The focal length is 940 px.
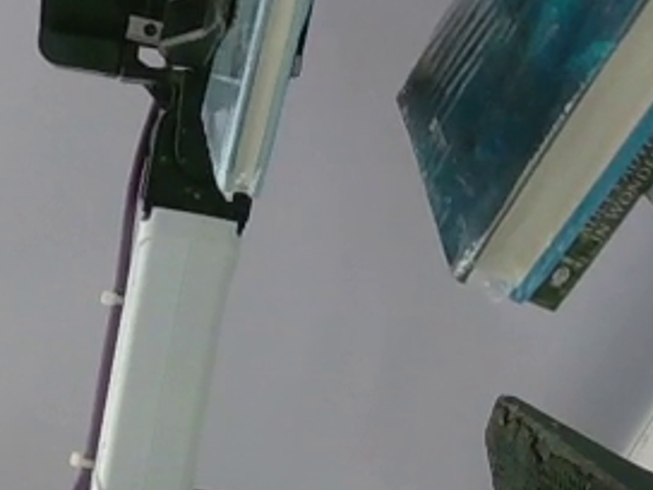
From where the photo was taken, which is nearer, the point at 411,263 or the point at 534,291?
the point at 534,291

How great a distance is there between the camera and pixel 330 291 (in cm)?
81.1

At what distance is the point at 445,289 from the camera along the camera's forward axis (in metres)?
0.82

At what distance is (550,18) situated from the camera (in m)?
0.28

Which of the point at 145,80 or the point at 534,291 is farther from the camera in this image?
the point at 145,80

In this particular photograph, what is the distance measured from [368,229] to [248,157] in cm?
53.0

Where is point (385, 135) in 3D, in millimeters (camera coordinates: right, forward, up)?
(46, 779, 88)

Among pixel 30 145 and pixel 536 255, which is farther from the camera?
pixel 30 145

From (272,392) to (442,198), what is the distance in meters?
0.55

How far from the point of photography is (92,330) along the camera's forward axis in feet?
2.60

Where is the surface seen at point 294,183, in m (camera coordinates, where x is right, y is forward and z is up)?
(-0.028, 0.780, 0.050)

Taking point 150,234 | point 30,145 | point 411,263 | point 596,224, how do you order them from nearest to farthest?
point 596,224
point 150,234
point 30,145
point 411,263

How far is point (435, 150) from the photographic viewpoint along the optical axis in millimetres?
333

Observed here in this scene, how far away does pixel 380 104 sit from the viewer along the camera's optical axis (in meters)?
0.77

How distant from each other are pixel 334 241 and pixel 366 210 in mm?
37

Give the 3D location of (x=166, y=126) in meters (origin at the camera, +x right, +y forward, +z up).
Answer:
(-0.081, 0.473, 0.060)

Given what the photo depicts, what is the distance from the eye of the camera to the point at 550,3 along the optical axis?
0.29m

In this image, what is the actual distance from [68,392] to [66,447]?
55 mm

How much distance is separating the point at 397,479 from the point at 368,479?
1.06 inches

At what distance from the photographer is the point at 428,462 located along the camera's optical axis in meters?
0.88

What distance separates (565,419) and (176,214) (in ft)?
1.72

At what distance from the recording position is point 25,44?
2.358 feet

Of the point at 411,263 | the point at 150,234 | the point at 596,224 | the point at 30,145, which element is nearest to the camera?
the point at 596,224
